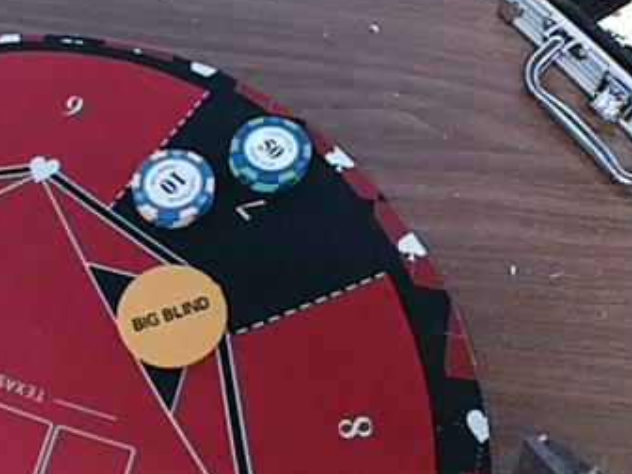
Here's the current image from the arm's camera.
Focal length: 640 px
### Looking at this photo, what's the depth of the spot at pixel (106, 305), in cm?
about 27.7 cm

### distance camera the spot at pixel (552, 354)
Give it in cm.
about 28.9 cm

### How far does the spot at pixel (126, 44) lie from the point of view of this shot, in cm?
about 35.7 cm

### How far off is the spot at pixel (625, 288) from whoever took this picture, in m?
about 0.309 m

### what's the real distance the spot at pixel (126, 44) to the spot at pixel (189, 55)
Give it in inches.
about 1.6 in

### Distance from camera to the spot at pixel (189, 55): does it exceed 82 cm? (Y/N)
N

